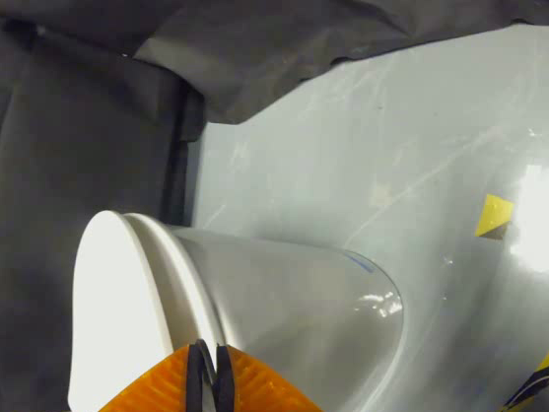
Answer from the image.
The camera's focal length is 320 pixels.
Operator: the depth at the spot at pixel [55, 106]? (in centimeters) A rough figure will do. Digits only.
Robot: 56
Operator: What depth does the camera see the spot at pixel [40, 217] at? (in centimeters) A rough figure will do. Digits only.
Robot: 56
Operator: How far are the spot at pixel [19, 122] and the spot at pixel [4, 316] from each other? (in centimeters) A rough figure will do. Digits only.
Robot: 51
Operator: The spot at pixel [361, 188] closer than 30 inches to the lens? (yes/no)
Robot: yes
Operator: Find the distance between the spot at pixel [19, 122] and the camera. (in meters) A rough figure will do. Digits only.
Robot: 0.50
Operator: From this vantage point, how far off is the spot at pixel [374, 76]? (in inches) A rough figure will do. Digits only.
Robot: 22
